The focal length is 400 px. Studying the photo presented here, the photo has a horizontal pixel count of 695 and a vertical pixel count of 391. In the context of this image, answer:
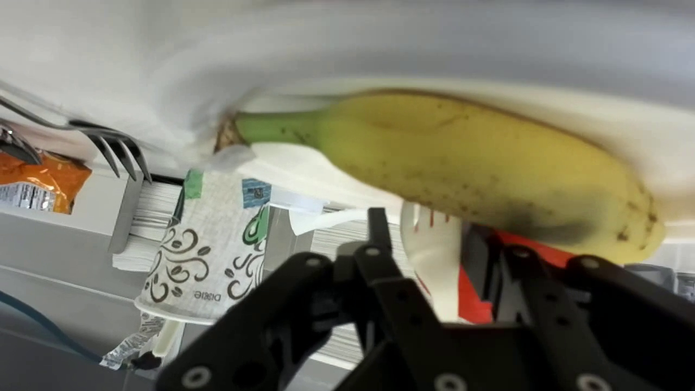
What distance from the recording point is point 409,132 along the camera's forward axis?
115 mm

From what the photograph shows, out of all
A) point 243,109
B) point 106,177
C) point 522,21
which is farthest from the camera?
point 106,177

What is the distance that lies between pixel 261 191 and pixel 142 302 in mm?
109

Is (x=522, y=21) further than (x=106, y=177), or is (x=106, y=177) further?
(x=106, y=177)

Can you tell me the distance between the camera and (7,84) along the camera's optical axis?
21.6 cm

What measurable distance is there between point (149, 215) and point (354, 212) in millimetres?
294

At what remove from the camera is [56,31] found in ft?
0.45

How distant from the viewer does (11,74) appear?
0.20 m

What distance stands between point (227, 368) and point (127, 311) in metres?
0.74

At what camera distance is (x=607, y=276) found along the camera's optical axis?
11.4 centimetres

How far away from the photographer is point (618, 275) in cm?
11.4

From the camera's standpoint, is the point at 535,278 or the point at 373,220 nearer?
the point at 535,278

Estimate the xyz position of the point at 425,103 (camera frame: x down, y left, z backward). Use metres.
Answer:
(-0.027, -0.022, -0.115)

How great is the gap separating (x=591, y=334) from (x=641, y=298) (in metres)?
0.03

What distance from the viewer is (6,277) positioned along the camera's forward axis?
0.78 meters

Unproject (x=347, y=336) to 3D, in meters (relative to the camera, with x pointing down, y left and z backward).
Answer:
(0.171, 0.003, -0.489)

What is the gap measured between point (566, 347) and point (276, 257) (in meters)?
0.59

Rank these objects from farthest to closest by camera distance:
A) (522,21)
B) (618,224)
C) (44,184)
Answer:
(44,184)
(618,224)
(522,21)

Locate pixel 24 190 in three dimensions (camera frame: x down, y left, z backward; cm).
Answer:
(-0.8, 41.8, -51.2)

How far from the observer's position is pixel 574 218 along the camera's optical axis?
12.2cm

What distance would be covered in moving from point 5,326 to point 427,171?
0.96 meters

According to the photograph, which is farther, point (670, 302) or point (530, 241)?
point (530, 241)

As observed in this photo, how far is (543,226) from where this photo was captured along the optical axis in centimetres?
12.6
